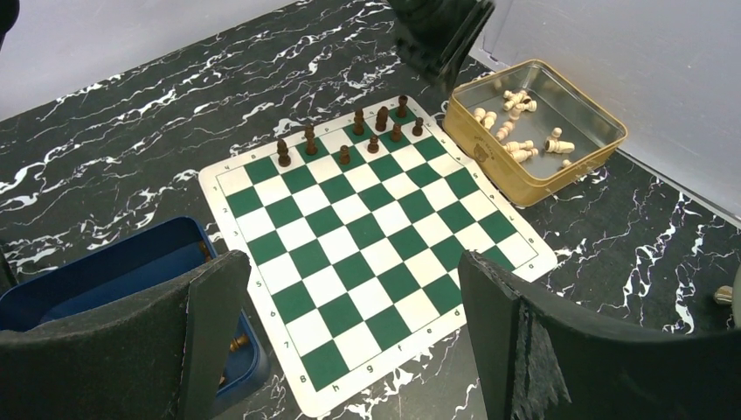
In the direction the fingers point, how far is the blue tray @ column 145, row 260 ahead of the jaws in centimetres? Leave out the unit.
15
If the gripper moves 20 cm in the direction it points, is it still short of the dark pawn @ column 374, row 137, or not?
yes
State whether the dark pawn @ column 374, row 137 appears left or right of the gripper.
right
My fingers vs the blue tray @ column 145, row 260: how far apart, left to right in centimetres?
24 to the left
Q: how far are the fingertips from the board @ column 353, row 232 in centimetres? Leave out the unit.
31
